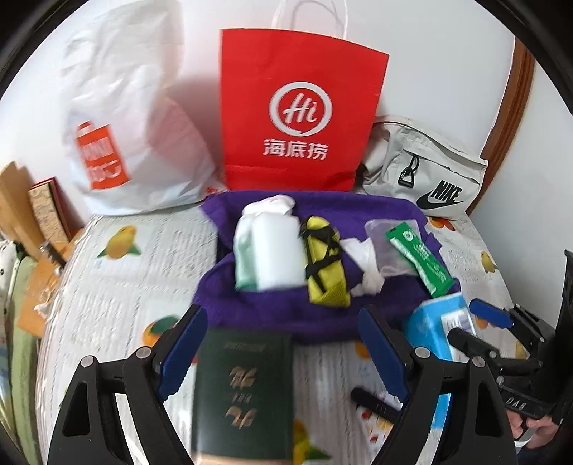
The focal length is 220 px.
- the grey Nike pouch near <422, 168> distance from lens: 32.5 centimeters.
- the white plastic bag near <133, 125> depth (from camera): 17.6 centimeters.
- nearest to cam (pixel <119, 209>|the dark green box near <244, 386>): The dark green box near <244, 386>.
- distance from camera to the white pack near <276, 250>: 22.3 centimeters.
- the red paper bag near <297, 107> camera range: 25.7 centimeters.
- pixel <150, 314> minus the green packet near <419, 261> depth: -4.8 centimeters.
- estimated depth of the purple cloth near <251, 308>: 23.3 centimeters.
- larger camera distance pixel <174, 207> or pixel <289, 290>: Pixel <174, 207>.
